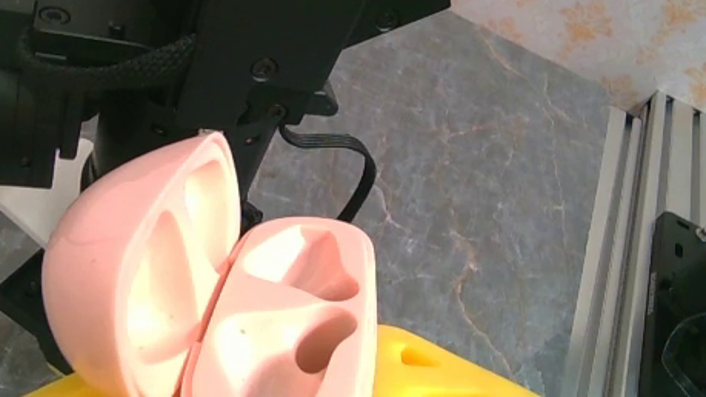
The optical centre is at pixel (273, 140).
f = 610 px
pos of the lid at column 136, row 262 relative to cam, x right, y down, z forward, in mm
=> (-15, 13, 65)
